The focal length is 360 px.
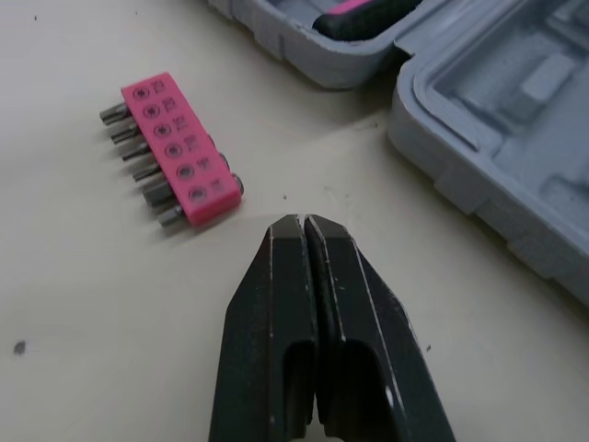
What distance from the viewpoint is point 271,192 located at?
11.5 centimetres

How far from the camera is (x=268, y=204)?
11.3cm

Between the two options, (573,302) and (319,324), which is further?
(573,302)

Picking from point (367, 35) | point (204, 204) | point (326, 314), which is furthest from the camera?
point (367, 35)

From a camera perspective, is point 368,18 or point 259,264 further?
point 368,18

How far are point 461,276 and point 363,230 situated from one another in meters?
0.032

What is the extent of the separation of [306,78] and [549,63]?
0.276 feet

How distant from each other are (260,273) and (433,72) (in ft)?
0.275

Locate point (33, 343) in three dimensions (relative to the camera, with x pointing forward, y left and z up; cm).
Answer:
(9.6, 7.1, -3.4)

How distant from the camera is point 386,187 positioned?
119 mm

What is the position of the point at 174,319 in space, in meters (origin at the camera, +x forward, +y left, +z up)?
(0.099, 0.034, -0.028)

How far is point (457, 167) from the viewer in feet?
0.339

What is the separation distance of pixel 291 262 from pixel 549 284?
86 millimetres

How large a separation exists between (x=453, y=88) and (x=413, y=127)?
2.5 centimetres

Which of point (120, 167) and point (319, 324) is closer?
point (319, 324)

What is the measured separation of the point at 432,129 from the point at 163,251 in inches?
3.38

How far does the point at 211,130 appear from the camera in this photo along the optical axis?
0.123m

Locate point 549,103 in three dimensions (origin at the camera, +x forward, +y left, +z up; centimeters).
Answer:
(11.8, -8.4, 3.8)

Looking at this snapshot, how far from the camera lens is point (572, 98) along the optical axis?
0.120m

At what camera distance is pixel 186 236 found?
0.356ft

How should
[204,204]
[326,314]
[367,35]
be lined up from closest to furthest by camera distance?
[326,314] < [204,204] < [367,35]

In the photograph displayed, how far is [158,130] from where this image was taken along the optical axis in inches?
4.41

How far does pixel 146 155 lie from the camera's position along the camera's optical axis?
0.387ft
